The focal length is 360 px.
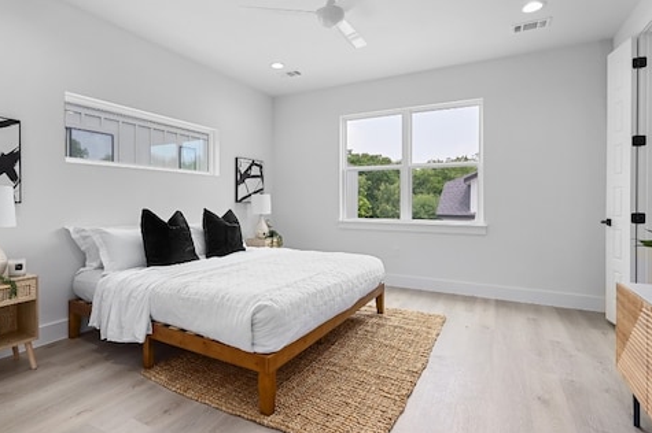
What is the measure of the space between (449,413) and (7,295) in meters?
2.73

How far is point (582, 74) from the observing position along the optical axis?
390 centimetres

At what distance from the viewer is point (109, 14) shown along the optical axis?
2980mm

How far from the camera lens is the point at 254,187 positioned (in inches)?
203

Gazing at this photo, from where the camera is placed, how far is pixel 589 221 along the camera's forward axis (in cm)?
397

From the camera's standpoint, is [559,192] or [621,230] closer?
[621,230]

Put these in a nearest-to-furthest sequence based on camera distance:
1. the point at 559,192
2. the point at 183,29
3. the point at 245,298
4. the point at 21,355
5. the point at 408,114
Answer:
the point at 245,298
the point at 21,355
the point at 183,29
the point at 559,192
the point at 408,114

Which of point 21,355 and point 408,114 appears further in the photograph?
point 408,114

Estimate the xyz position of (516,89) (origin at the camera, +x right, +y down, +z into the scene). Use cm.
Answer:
(211, -143, 418)

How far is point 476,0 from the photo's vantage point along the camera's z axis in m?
2.97

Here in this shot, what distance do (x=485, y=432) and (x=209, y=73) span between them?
431 cm

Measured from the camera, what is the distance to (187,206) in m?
4.09

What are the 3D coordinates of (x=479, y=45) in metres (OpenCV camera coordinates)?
(1.58, -1.79, 3.86)

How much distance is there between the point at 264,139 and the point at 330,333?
3273 mm

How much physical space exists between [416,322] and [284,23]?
2.97 meters

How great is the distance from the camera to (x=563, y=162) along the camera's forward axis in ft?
13.3

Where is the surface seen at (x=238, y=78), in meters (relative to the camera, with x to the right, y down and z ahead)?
(-1.19, -1.84, 4.70)

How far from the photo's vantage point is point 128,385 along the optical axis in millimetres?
2208

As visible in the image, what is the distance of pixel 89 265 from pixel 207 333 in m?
1.54

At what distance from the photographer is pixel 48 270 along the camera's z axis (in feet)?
9.06

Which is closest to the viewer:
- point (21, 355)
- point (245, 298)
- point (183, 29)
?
point (245, 298)

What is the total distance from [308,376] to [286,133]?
3.91m

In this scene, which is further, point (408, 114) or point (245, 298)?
point (408, 114)
